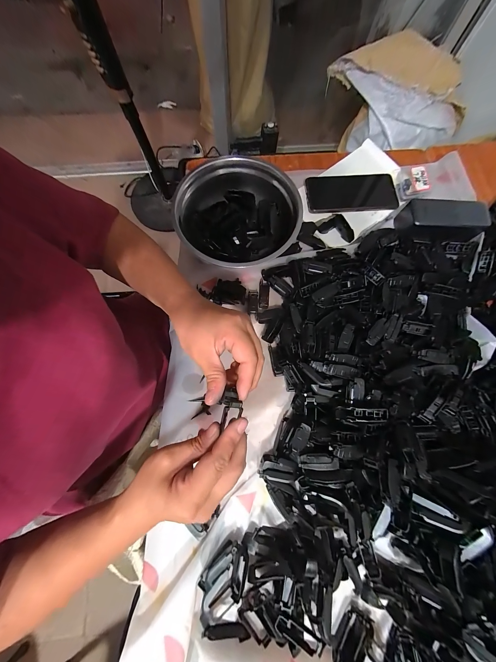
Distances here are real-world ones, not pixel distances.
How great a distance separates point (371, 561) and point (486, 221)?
525 millimetres

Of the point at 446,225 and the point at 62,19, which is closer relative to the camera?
the point at 446,225

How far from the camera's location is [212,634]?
0.848 feet

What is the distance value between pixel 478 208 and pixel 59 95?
78.45 inches

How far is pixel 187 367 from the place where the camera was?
35.6 centimetres

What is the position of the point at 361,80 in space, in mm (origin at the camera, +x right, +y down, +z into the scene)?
(380, -839, 756)

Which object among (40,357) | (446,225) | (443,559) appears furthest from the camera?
(446,225)

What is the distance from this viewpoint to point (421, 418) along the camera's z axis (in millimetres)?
292

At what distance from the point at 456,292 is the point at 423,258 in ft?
0.225

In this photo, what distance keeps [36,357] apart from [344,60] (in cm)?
117.4

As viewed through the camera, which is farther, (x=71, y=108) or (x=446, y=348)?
(x=71, y=108)

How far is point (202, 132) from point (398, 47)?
962mm

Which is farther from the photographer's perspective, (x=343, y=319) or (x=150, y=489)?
(x=343, y=319)

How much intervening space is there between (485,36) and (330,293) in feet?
3.932

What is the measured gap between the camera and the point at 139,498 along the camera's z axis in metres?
0.189

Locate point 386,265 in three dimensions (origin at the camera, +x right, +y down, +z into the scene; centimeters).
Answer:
(22.0, -10.4, 35.8)

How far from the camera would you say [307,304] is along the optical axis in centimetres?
34.8

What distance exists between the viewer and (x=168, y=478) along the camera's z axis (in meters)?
0.186

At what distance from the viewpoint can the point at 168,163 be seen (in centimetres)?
114.7

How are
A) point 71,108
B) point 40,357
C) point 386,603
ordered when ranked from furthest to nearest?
point 71,108
point 386,603
point 40,357

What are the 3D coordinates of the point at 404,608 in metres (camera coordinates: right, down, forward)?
(0.188, 0.333, 0.270)

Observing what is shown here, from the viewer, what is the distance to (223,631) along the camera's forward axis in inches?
10.34

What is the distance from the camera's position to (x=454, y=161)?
1.381 feet
